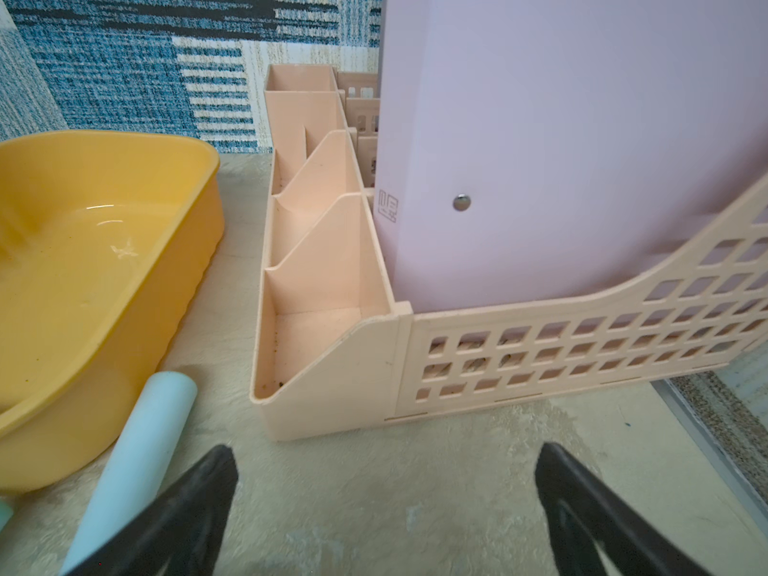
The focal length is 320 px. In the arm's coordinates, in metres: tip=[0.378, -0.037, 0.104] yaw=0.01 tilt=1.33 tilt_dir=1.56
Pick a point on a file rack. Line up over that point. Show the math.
File rack: at (408, 378)
Where the gripper would land: (368, 553)
Offset right in the image ≈ 0.014 m
Offset up in the image ≈ 0.054 m
Image right, in the arm's axes = (cos(yaw), sin(yaw)) = (cos(0.01), sin(0.01)) = (1.000, 0.010)
Image up, in the arm's axes = (-sin(yaw), cos(yaw)) = (-0.010, 1.000)
Move = offset right × image right + offset up × image up = 0.014 × (1.000, 0.010) + 0.054 × (-0.010, 1.000) = (0.013, 0.054) m
Target = tip + move = (0.378, -0.037) + (0.013, 0.054) = (0.391, 0.017) m
Length of the move = √(0.013² + 0.054²) = 0.056 m
Lined up to begin with (within 0.02 m)? 0.056 ≥ 0.02, so no
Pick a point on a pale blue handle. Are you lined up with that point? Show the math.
Pale blue handle: at (135, 468)
Where the gripper would land: (368, 553)
Offset right in the image ≈ -0.107 m
Offset up in the image ≈ 0.020 m
Image right, in the arm's axes = (cos(yaw), sin(yaw)) = (cos(0.01), sin(0.01)) = (1.000, 0.010)
Image up, in the arm's axes = (-sin(yaw), cos(yaw)) = (-0.010, 1.000)
Move = offset right × image right + offset up × image up = -0.107 × (1.000, 0.010) + 0.020 × (-0.010, 1.000) = (-0.107, 0.019) m
Target = tip + move = (0.378, -0.037) + (-0.107, 0.019) = (0.271, -0.018) m
Length of the move = √((-0.107)² + 0.019²) = 0.109 m
Lined up (within 0.02 m)? 0.109 ≥ 0.02, so no
